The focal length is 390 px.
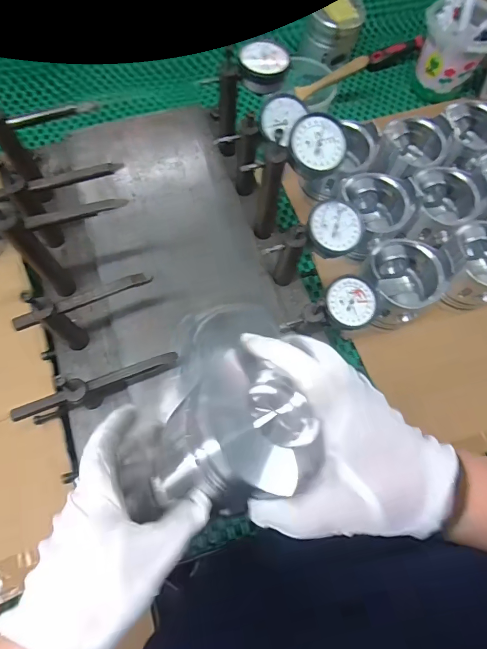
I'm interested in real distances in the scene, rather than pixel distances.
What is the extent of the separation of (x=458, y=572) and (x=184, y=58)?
72.7 cm

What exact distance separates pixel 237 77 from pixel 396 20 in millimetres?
629

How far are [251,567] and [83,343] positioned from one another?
0.886ft

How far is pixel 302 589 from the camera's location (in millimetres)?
284

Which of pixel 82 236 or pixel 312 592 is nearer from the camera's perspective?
pixel 312 592

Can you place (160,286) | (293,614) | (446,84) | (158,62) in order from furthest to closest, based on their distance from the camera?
(446,84) → (158,62) → (160,286) → (293,614)

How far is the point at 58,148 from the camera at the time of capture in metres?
0.512

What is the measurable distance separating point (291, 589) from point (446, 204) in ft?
1.966

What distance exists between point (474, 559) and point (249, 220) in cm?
38.2

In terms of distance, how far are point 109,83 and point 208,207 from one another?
0.955 ft

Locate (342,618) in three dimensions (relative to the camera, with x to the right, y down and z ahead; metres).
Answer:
(0.069, 0.206, 0.272)

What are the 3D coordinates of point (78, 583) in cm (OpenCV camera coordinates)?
(-9.3, 14.5, 21.8)

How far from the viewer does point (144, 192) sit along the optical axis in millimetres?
484

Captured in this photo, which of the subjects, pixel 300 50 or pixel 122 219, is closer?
pixel 122 219

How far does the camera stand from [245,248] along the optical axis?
46.1 cm

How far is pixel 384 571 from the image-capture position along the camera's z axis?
27.6 centimetres

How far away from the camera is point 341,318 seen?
1.263 feet

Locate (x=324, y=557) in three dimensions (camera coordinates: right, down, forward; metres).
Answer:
(0.061, 0.175, 0.291)

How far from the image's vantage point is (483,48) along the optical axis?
2.260 ft

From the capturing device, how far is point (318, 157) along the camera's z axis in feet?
1.159

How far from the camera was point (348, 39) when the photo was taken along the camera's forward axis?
720 millimetres

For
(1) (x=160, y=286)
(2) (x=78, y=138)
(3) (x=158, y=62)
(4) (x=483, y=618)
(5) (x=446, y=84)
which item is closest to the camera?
(4) (x=483, y=618)

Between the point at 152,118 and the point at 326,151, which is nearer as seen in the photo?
the point at 326,151
